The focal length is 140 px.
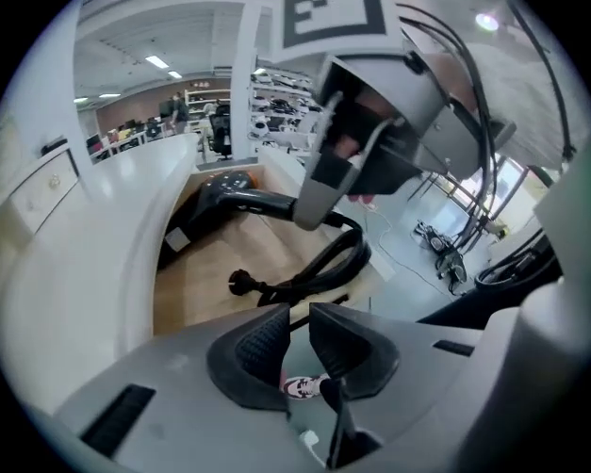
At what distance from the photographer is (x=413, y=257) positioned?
121.0 centimetres

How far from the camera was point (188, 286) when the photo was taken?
17.8 centimetres

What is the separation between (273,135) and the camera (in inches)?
73.14

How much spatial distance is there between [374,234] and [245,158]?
86.90 inches

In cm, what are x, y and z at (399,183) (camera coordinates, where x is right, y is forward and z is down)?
(10.1, 11.6, -5.2)

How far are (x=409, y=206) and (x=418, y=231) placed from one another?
556 millimetres

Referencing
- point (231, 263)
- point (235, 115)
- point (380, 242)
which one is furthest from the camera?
point (235, 115)

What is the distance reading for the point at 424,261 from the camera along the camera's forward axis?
1.191 m

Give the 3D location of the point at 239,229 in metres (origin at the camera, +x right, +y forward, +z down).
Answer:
(-0.108, 0.267, -0.014)

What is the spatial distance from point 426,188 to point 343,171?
3.276 meters

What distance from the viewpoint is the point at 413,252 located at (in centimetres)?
125.6

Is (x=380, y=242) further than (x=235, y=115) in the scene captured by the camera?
No

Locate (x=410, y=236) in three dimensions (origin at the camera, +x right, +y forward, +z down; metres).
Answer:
(1.335, 1.391, -0.003)

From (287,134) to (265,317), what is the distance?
2180mm

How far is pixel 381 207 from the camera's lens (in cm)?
164.6

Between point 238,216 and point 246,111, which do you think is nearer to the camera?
point 238,216

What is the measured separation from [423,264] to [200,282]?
1782 millimetres

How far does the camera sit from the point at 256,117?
5.949 feet

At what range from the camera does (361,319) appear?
76 mm

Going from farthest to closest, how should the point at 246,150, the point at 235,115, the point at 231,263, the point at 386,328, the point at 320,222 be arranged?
the point at 246,150 > the point at 235,115 > the point at 231,263 > the point at 320,222 > the point at 386,328

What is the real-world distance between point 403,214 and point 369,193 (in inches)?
80.89

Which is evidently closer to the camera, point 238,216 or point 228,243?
point 228,243

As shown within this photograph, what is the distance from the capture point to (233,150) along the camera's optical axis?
194.9 cm
